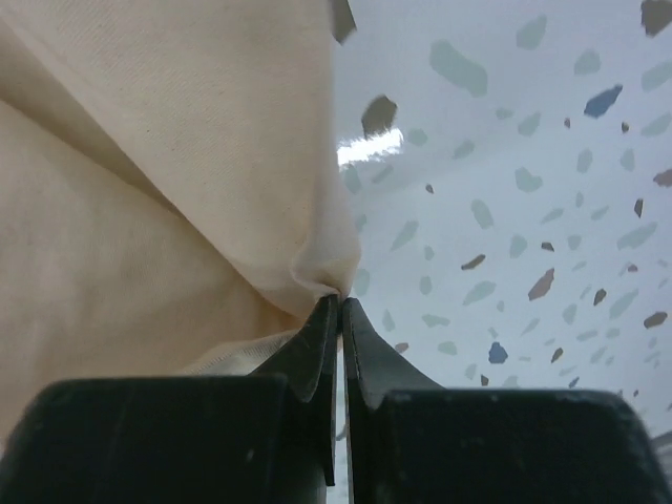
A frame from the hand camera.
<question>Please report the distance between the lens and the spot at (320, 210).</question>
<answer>About 18 centimeters.</answer>
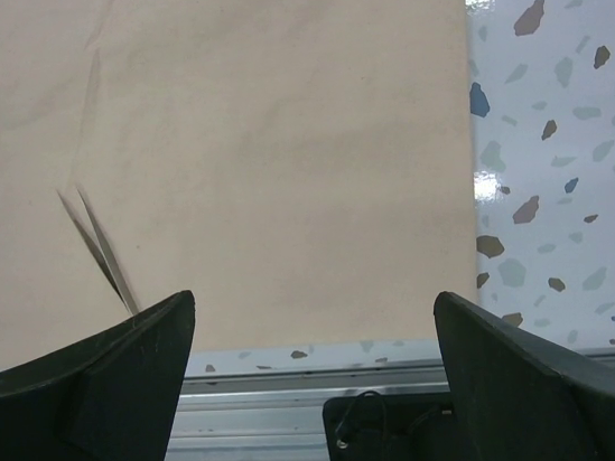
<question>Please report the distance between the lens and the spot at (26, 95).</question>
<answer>About 31 centimeters.</answer>
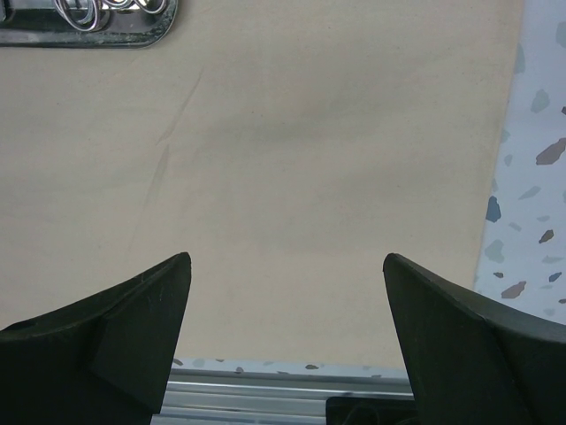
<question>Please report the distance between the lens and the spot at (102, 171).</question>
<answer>About 28 centimeters.</answer>
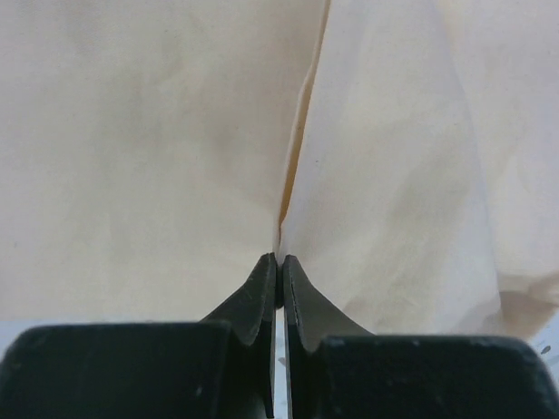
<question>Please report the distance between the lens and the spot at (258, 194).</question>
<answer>About 24 centimeters.</answer>
